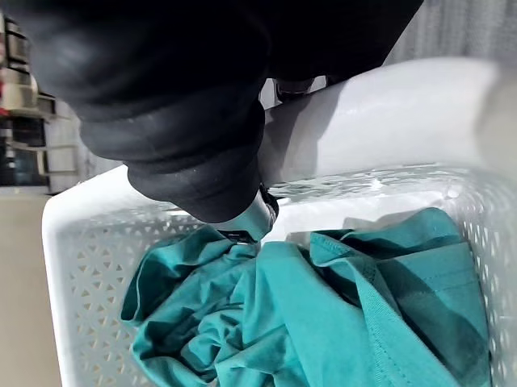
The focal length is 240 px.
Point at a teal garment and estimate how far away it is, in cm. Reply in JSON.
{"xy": [374, 308], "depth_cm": 11.6}
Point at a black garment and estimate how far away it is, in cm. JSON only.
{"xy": [160, 78], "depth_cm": 4.2}
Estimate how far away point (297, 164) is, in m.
0.081
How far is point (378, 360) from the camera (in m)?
0.113
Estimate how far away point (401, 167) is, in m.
0.083
